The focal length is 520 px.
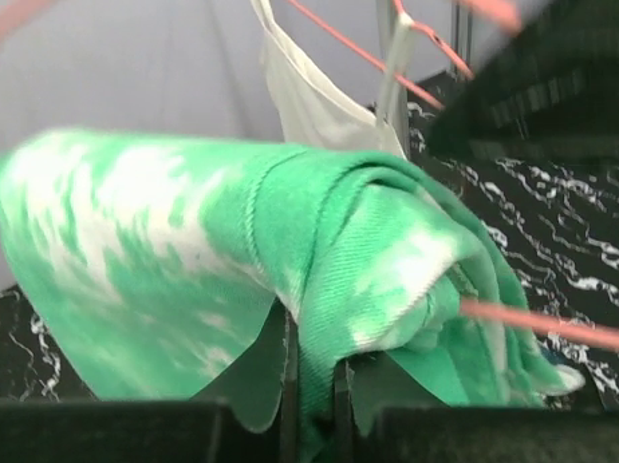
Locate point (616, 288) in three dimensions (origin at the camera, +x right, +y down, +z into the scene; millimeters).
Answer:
(353, 65, 581)

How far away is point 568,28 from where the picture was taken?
0.110m

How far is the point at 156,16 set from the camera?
0.640 metres

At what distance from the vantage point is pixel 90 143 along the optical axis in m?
0.190

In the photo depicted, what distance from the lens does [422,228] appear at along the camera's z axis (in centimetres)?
11.2

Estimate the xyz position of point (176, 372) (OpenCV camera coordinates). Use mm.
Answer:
(-49, 52, 193)

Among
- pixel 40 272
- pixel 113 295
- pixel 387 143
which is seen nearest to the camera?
pixel 113 295

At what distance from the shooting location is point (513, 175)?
730mm

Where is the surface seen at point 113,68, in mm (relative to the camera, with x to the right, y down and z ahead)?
(-240, -199, 651)

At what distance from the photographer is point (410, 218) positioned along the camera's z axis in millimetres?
113

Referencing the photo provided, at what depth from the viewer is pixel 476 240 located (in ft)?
0.404

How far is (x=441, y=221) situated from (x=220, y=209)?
55mm

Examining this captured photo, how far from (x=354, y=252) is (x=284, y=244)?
0.66 inches

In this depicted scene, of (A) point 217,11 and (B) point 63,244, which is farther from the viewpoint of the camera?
(A) point 217,11

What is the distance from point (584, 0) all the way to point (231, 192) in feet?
0.295

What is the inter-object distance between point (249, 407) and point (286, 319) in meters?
0.048

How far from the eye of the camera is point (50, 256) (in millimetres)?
193

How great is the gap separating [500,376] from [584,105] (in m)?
0.079

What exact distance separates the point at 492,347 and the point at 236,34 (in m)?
0.651

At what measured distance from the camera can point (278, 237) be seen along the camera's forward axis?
0.389ft

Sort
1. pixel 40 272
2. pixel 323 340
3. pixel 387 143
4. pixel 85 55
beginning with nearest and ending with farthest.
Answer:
pixel 323 340 < pixel 40 272 < pixel 387 143 < pixel 85 55

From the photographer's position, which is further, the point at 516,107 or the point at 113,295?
the point at 113,295
